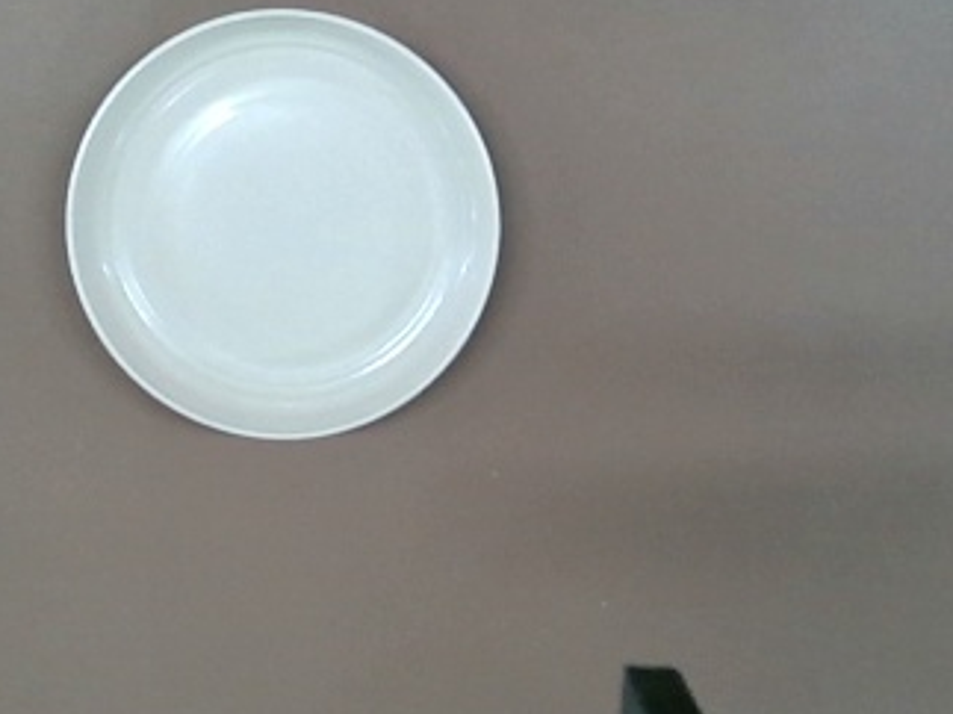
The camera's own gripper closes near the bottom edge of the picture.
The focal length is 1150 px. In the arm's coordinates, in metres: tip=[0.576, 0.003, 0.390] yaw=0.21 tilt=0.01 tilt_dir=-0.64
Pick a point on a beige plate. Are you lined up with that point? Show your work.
Beige plate: pixel (284, 222)
Where the gripper would land: (335, 302)
Error right in the image: about -0.023 m
Error up in the image: about 0.039 m
Image right, in the arm's axes = (cos(yaw), sin(yaw)) = (cos(0.21), sin(0.21)) = (0.978, 0.208)
Image up, in the arm's axes = (-sin(yaw), cos(yaw)) = (-0.208, 0.978)
Move = error right * image right + error up * image up = -0.023 * (0.978, 0.208) + 0.039 * (-0.208, 0.978) = (-0.031, 0.033) m
New position = tip + move = (0.576, 0.003) + (-0.031, 0.033) = (0.545, 0.036) m
Distance to move = sqrt((-0.031)^2 + 0.033^2) = 0.045 m
Lined up (within 0.02 m)? 0.045 >= 0.02, so no
